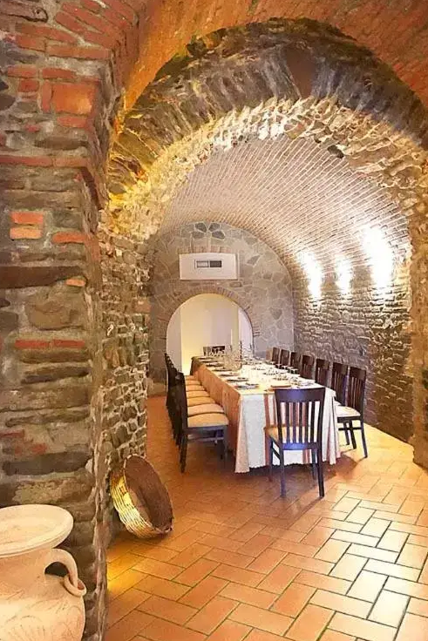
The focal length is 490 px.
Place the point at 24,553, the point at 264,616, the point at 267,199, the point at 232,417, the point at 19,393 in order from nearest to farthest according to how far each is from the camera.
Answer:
the point at 24,553, the point at 19,393, the point at 264,616, the point at 232,417, the point at 267,199

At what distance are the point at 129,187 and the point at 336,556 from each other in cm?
280

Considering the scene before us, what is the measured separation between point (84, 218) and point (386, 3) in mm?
2249

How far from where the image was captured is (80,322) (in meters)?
1.96

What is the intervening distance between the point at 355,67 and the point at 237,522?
357 centimetres

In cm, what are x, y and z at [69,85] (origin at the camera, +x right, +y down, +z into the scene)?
(-56, -92, 192)

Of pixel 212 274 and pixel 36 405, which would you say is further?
pixel 212 274

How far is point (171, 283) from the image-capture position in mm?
10304

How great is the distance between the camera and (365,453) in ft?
16.7

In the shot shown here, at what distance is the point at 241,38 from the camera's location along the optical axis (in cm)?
351

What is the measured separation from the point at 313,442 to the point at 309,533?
34.5 inches

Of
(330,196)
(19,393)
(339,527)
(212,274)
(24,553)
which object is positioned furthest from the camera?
(212,274)

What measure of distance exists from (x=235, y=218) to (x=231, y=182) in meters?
2.40

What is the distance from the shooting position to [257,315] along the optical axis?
35.0 feet

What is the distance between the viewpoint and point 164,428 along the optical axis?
271 inches

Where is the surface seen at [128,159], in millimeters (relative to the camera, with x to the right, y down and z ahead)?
(-604, -1147, 3484)

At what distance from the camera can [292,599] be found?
8.29 ft

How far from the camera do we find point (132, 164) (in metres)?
3.50

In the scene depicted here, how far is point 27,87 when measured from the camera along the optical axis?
1.90m

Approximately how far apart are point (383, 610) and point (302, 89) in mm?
3502

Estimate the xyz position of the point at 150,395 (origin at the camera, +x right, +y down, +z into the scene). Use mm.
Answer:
(-1269, 1512, 9987)

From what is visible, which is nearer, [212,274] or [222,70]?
[222,70]

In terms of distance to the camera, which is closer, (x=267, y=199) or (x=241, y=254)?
(x=267, y=199)
